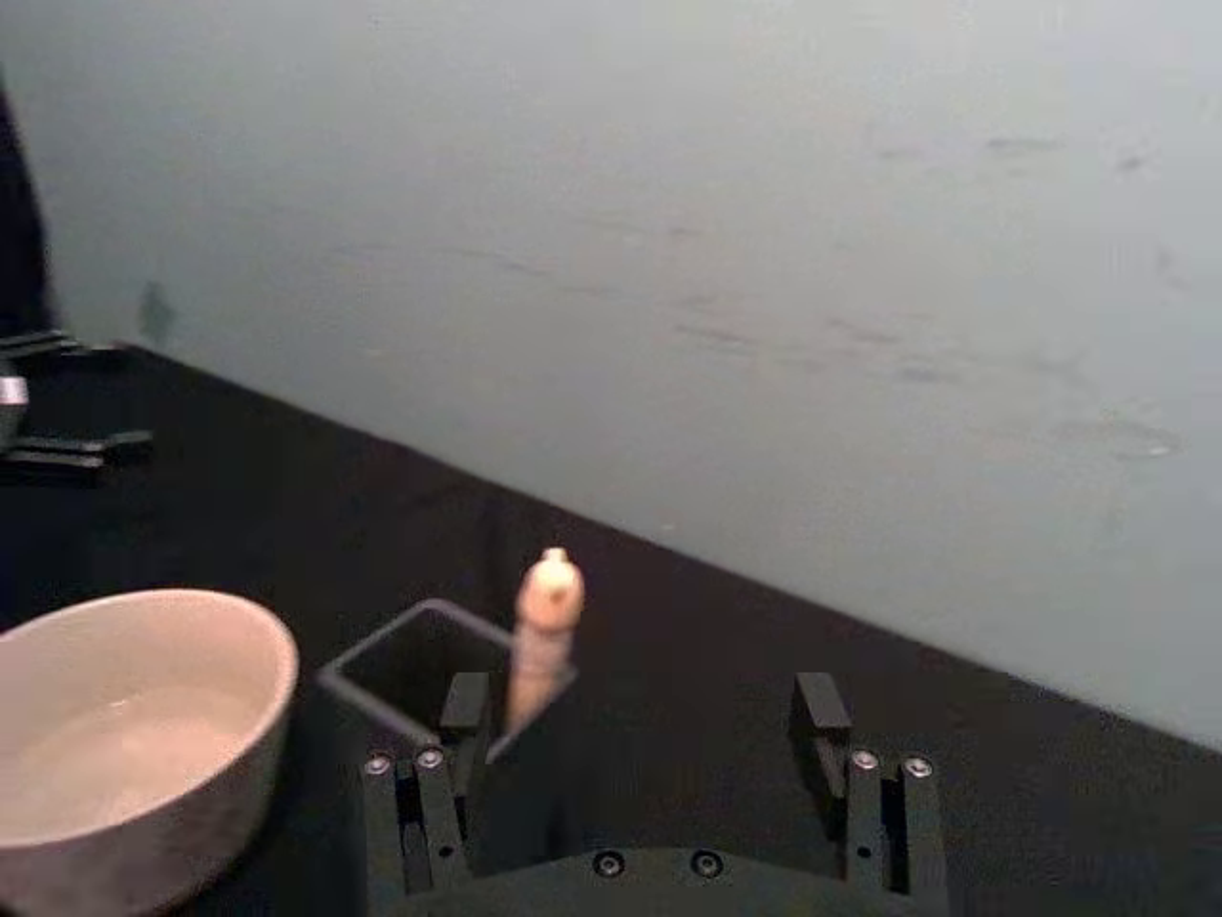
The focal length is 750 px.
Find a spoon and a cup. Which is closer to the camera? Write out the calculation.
Spoon: pixel (548, 631), depth ≈ 21.6 cm
Cup: pixel (134, 723), depth ≈ 33.4 cm
Compare the depths: 21.6 < 33.4
Closer: spoon
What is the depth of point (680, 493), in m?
0.53
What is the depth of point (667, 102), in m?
0.44
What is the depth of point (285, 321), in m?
0.69
